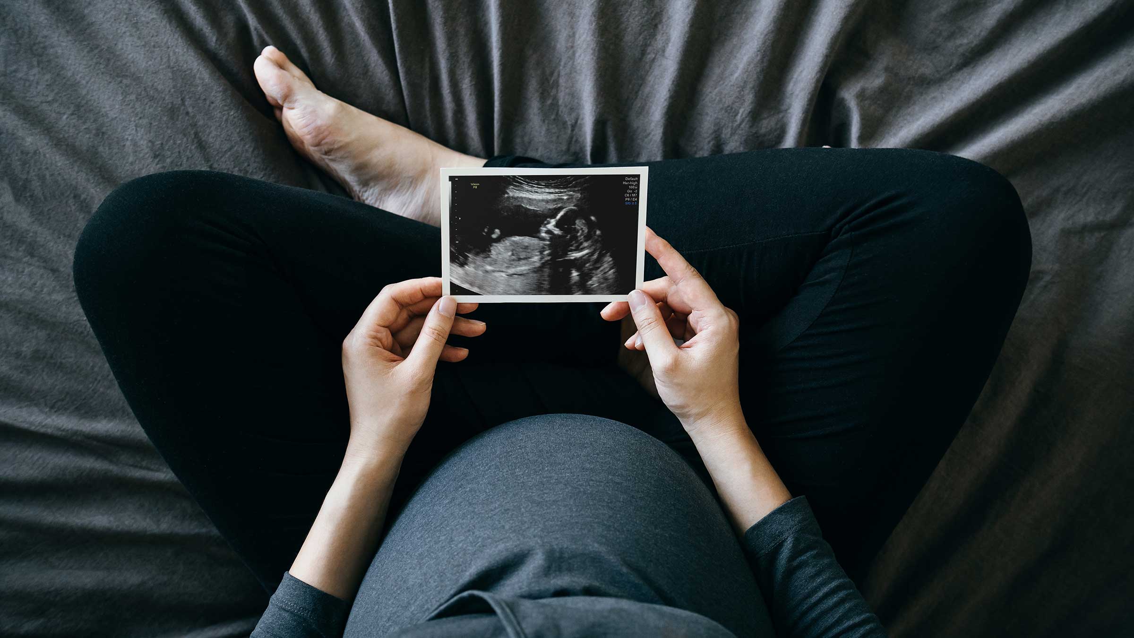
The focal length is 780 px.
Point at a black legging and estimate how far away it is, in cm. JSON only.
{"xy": [755, 224], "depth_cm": 63.1}
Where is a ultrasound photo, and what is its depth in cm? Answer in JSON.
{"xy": [545, 235], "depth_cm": 60.0}
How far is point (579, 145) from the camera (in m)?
0.780
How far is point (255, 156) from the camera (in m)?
0.745
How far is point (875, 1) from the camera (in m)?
0.737
